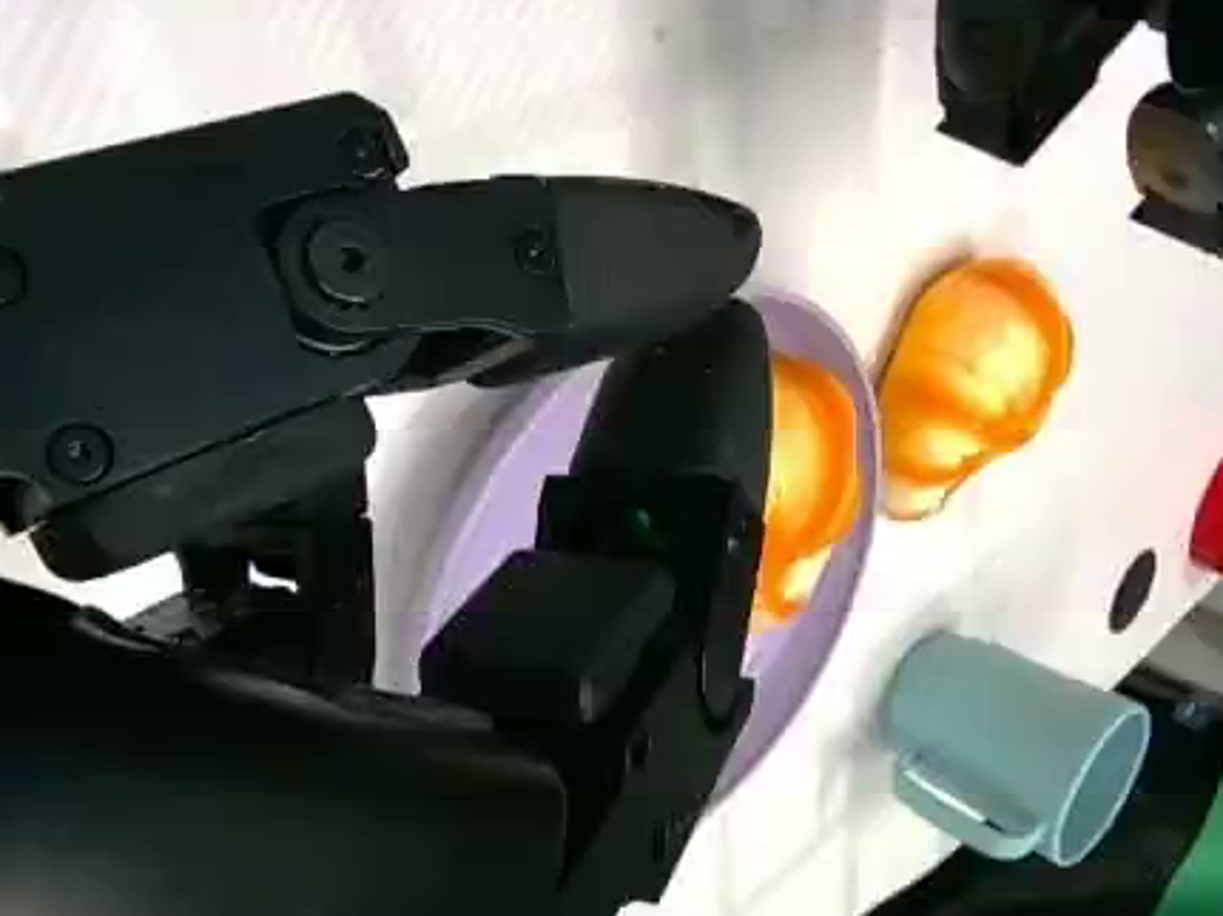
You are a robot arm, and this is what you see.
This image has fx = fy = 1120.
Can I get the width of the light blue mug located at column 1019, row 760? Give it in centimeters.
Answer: 11.2 centimeters.
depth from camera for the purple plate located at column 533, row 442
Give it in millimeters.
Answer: 305 millimeters.
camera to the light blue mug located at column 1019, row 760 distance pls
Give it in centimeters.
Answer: 46.9 centimeters.
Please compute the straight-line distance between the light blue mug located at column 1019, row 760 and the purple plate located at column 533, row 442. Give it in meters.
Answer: 0.284 meters.
